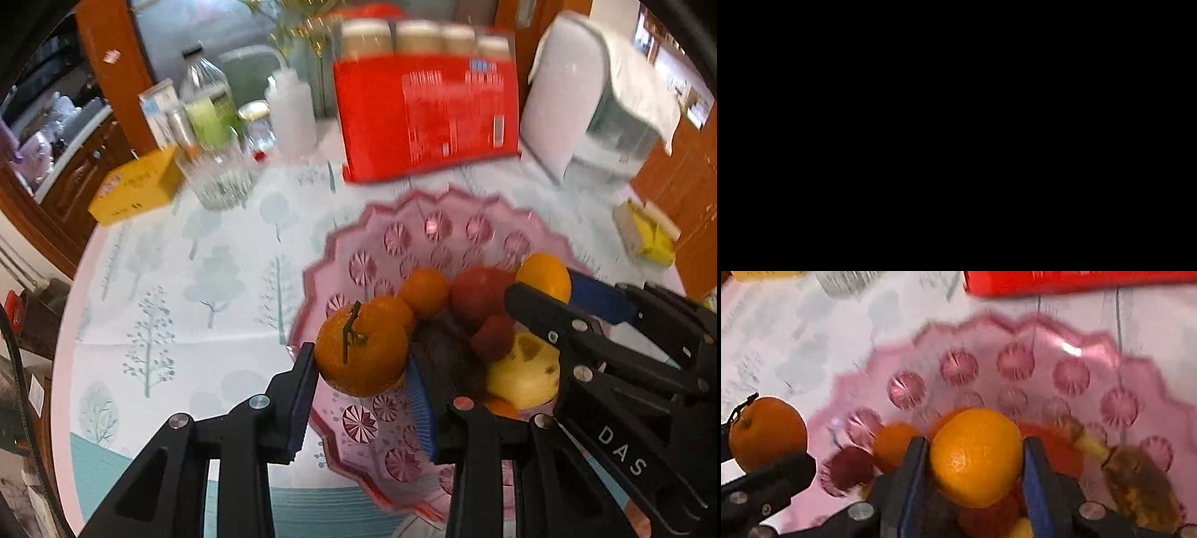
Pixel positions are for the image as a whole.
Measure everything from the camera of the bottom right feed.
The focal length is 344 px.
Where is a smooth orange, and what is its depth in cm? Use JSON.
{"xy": [977, 457], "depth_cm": 10.5}
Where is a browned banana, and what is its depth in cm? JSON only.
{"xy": [1137, 482], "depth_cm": 16.8}
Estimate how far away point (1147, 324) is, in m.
0.317
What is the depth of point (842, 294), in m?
0.408
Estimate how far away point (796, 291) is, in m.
0.439
